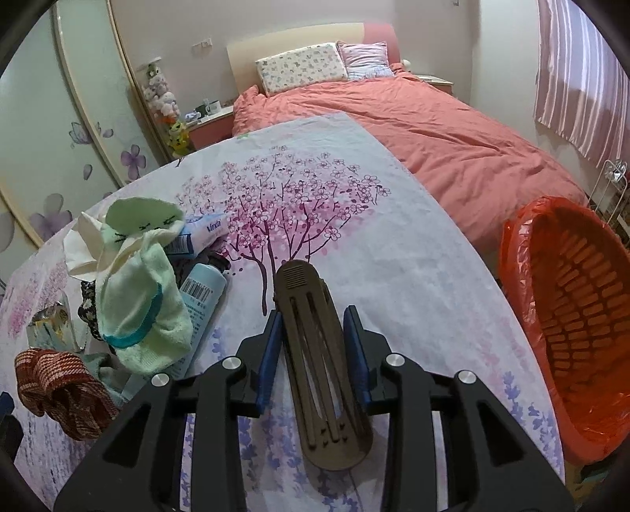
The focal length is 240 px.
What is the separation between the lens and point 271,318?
112mm

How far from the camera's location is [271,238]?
17.7cm

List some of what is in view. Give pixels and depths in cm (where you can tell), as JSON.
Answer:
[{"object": "pale green sock", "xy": [146, 315], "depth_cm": 10.4}, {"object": "flowered cloth", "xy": [394, 268], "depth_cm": 14.4}, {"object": "coral duvet", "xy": [453, 138], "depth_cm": 77.6}, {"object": "light blue bottle", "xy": [201, 299], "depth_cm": 13.1}, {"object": "orange mesh bin", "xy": [567, 331]}, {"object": "tissue pack", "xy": [205, 232], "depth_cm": 15.5}]

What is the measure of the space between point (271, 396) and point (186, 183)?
0.880ft

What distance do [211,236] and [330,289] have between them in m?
0.093

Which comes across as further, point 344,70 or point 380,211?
point 344,70

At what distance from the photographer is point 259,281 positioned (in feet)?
0.506

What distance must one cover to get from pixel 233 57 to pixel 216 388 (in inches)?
86.95

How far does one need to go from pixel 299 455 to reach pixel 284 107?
152.2 centimetres

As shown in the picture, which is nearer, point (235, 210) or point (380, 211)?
point (380, 211)

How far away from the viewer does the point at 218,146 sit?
32.4cm

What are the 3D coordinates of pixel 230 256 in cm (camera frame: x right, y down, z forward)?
(-6.2, 0.0, 17.2)

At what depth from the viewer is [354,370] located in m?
0.085

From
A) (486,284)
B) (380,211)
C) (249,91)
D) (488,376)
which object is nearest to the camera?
(488,376)

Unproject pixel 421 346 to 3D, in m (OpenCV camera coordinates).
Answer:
(0.055, 0.046, 0.111)

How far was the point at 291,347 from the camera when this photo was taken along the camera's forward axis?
4.34 inches

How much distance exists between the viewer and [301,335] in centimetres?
11.5

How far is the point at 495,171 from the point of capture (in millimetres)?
593
